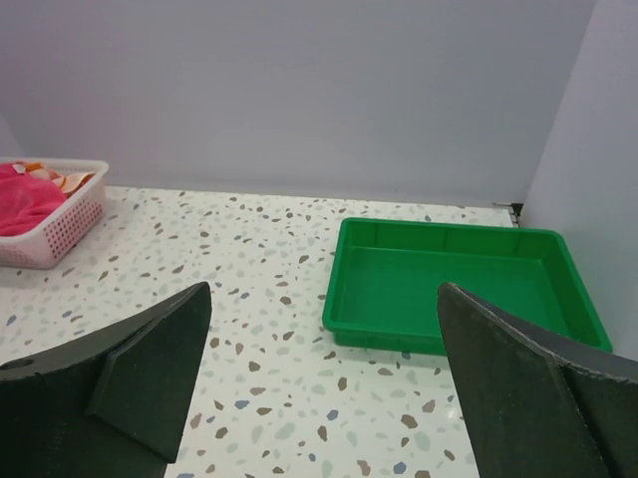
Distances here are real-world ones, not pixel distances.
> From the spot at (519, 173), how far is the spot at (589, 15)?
28.8 centimeters.
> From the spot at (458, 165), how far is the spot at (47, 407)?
83.5 centimeters.
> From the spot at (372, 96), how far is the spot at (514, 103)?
26.1 centimeters.
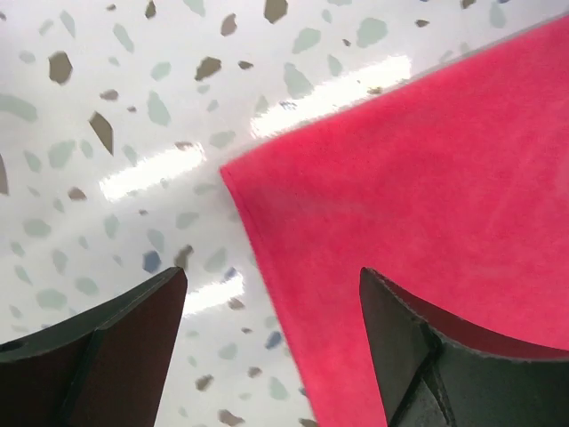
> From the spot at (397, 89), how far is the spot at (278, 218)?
11.6 centimeters.
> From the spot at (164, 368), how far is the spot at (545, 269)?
26.5 centimeters.
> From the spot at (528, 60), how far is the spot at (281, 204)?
18.9 centimeters.
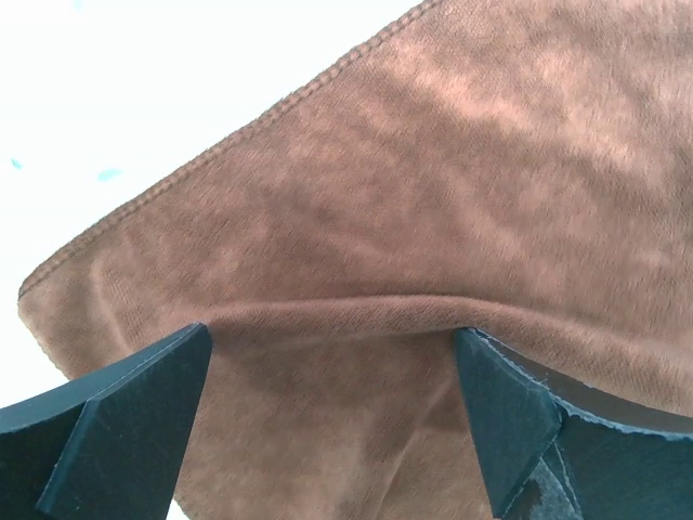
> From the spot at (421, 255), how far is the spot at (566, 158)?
6.1 centimeters.
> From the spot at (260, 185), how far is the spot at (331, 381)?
8.2 centimeters.
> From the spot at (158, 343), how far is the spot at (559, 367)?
13.3 centimeters.
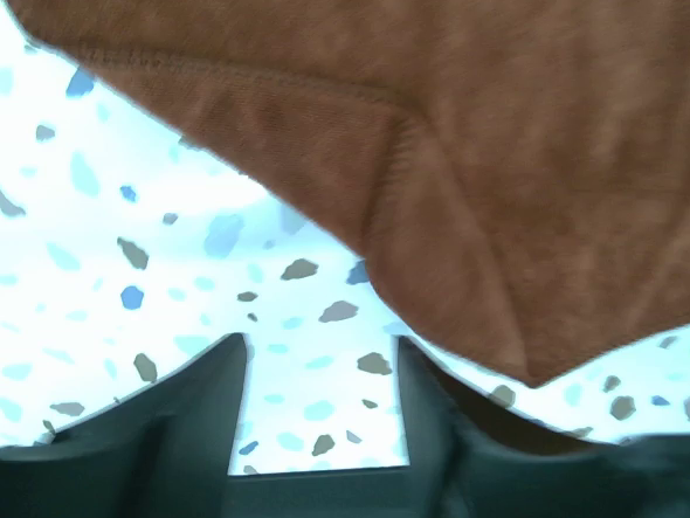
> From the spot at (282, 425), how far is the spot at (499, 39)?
22.9 centimeters.
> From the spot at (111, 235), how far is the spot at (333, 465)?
18.9 centimeters.
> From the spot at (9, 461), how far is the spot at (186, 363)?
22.2 centimeters.
